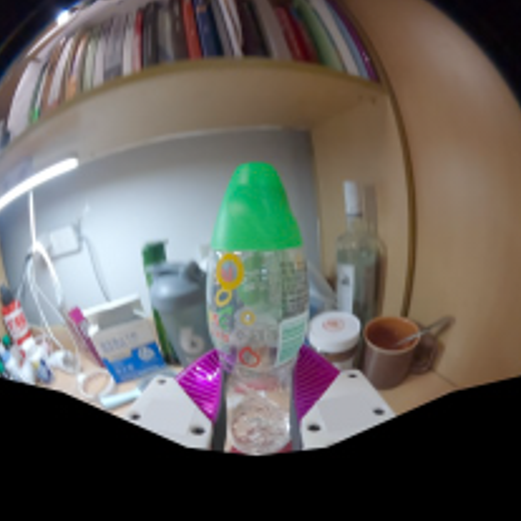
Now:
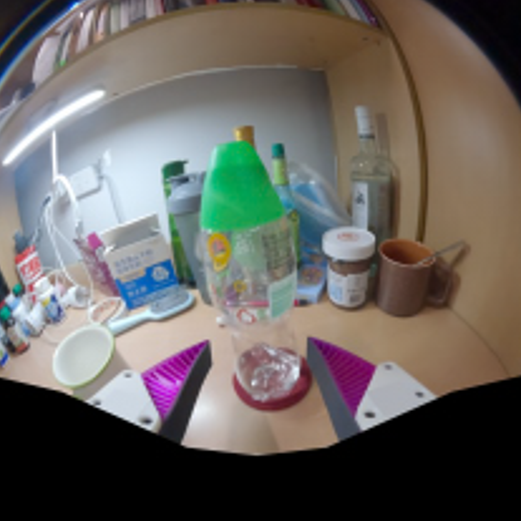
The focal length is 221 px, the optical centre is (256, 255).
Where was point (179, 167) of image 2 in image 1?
[160, 251]
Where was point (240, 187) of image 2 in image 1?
moved
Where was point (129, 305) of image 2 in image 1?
[118, 381]
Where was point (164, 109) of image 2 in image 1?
[144, 171]
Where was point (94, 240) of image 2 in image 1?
[78, 315]
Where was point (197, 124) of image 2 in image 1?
[178, 191]
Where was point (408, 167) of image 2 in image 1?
[396, 244]
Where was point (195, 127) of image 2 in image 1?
[175, 194]
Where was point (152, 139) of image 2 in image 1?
[132, 204]
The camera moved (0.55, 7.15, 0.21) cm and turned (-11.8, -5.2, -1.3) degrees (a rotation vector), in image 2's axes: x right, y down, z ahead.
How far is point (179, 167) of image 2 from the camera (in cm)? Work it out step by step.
In image 1: (160, 251)
Lens distortion: too large to triangulate
Depth by eye ≈ 36.2 cm
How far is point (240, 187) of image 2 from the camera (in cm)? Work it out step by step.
In image 1: it moved, so can't triangulate
Depth by eye ≈ 12.1 cm
